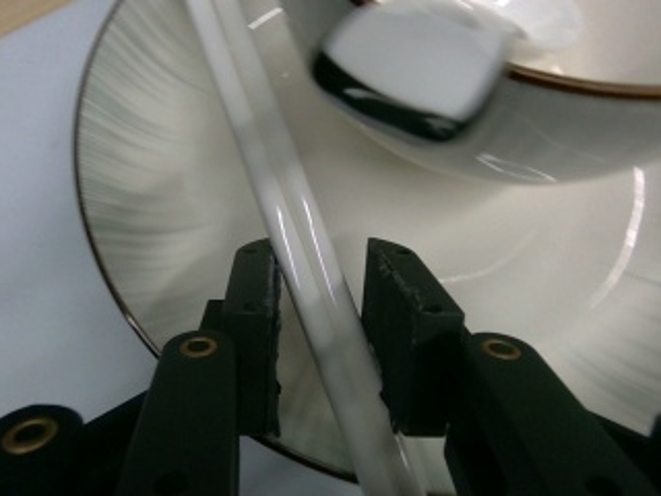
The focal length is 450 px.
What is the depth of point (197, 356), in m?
0.066
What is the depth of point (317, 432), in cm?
8.3
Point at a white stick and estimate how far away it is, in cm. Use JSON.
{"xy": [281, 191], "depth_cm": 9.5}
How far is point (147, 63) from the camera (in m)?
0.131
